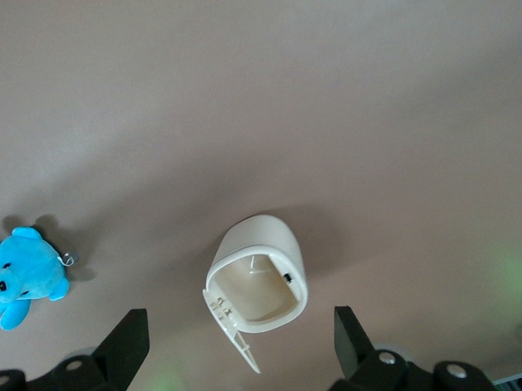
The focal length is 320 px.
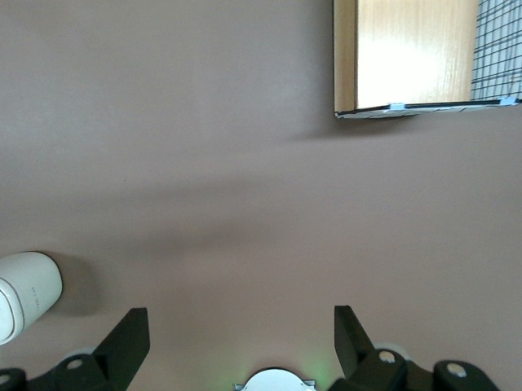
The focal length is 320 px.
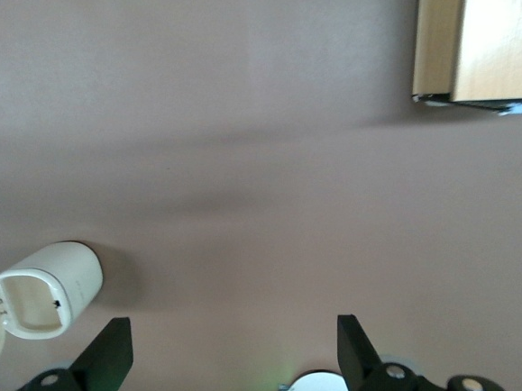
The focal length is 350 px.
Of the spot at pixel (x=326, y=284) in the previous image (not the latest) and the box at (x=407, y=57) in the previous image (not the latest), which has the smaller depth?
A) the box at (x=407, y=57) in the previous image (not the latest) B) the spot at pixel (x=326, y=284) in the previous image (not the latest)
A)

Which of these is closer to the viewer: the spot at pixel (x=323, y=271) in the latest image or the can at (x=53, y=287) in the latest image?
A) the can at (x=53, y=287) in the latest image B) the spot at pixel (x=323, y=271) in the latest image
A)

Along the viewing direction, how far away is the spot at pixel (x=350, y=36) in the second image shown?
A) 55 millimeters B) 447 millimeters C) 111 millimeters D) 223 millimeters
B)

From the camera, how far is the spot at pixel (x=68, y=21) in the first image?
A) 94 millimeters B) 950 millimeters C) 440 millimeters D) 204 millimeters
C)

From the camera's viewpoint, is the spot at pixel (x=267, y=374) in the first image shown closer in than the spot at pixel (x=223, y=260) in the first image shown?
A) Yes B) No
B)

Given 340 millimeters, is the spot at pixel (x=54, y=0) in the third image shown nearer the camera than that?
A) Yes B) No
B)

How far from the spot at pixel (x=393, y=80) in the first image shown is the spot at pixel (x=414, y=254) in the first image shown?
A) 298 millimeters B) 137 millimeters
A)

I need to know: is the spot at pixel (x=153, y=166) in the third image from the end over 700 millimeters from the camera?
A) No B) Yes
A)

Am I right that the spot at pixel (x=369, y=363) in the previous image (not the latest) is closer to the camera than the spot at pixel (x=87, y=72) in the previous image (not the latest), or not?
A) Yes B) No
A)

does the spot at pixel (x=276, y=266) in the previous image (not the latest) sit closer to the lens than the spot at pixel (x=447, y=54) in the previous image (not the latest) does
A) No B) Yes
A)

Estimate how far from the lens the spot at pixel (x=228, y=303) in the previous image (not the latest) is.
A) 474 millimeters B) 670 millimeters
B)

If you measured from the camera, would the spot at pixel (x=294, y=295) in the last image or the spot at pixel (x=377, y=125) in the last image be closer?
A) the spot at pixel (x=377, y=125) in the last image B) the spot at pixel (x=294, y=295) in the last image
A)

